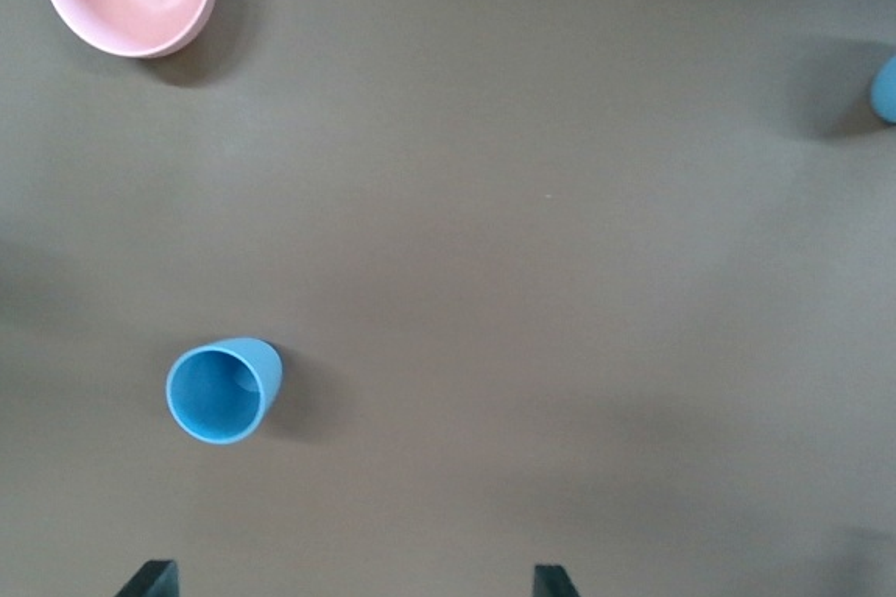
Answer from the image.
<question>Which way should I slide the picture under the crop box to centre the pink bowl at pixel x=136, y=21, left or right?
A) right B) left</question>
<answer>A) right</answer>
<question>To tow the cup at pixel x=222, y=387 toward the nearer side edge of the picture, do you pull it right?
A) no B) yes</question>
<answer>A) no</answer>
